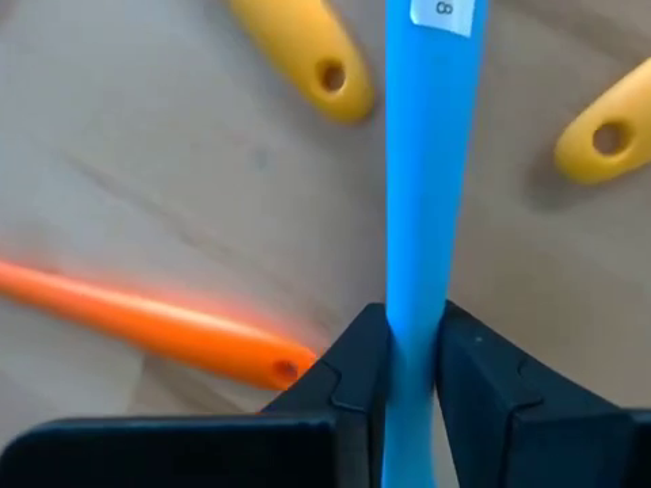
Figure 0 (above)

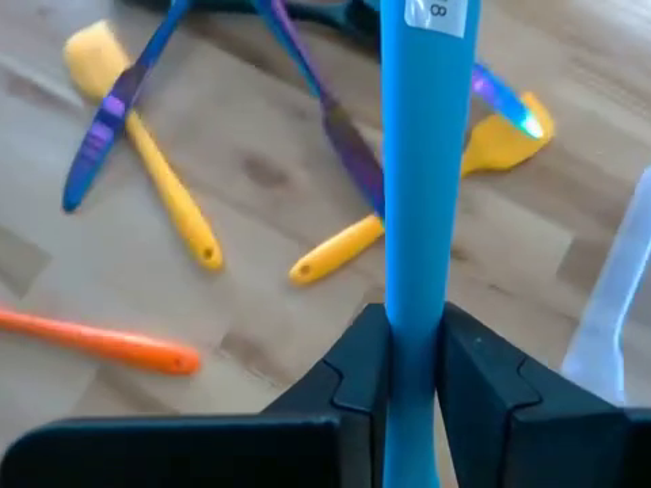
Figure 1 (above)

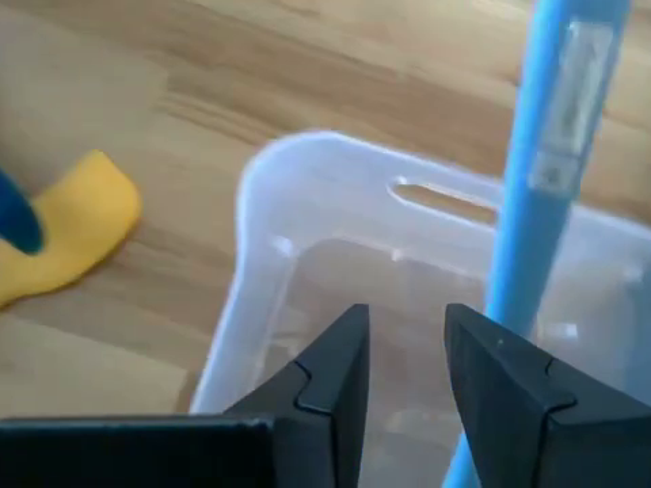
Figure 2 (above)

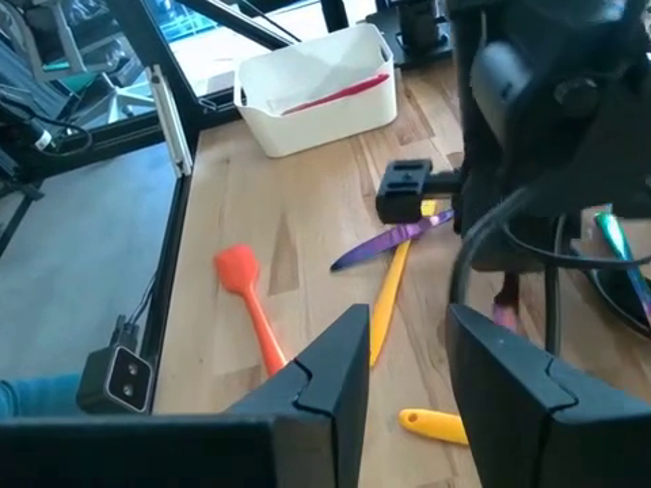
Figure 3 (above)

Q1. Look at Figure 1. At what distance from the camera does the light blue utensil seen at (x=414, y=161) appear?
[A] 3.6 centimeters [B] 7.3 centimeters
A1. B

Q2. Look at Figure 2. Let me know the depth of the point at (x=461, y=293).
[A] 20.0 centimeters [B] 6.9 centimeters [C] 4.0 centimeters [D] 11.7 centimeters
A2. A

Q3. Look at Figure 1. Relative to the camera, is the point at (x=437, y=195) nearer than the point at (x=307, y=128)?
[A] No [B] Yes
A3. B

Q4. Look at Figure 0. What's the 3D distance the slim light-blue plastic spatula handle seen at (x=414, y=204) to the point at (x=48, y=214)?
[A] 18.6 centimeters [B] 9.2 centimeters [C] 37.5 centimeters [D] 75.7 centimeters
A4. B

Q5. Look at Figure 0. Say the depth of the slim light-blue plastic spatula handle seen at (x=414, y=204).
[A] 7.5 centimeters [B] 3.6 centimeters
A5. A

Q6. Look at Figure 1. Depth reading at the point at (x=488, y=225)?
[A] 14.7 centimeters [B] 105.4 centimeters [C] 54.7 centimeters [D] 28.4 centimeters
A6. D

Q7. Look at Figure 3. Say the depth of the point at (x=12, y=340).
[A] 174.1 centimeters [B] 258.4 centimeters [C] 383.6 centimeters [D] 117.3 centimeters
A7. A

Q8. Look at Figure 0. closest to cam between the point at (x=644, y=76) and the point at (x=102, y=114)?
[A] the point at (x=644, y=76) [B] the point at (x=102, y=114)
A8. A

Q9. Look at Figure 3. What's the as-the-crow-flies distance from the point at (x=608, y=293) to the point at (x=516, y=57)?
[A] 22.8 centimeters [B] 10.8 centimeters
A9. A

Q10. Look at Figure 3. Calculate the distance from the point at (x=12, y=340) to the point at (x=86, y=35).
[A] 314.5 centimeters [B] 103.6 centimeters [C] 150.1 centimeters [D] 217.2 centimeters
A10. C

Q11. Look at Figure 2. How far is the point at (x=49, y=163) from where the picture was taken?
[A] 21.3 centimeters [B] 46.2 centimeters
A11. A

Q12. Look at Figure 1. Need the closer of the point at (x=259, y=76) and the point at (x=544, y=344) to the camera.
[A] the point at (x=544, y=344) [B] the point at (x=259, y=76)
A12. A

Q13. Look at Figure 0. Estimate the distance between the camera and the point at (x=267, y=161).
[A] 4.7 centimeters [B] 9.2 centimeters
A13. B

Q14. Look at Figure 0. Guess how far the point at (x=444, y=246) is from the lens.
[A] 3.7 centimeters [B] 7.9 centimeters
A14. B

